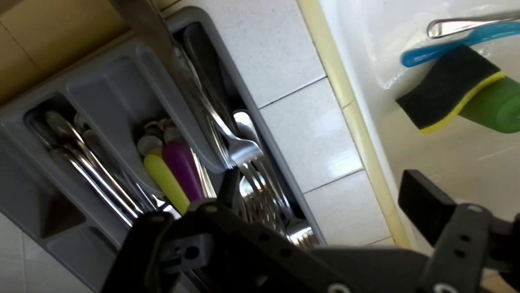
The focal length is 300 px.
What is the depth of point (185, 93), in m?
0.227
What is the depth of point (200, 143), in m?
0.246
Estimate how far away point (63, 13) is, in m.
0.231
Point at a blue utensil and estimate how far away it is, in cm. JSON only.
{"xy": [499, 31], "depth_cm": 40.7}
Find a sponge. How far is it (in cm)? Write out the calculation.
Pixel: (463, 72)
Endpoints: (433, 66), (464, 105)
Apparent span = √((464 − 433)² + (105 − 66)²) = 50 px
True span ≈ 7.2 cm
Depth = focal length × true span / apparent span = 300 × 7.2 / 50 = 43.2 cm
